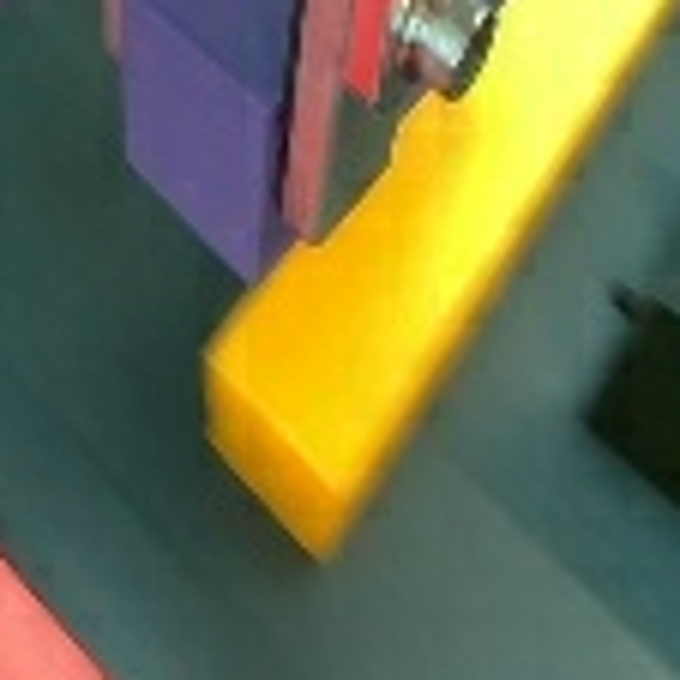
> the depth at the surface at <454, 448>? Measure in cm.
24.8 centimeters.
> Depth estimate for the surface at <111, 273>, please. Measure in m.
0.252 meters.
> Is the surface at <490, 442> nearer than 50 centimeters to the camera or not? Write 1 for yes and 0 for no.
1
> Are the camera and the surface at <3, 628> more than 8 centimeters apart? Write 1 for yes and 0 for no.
1
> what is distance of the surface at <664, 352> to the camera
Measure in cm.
22.0 centimeters.
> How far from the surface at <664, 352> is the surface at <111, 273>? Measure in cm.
13.7 centimeters.
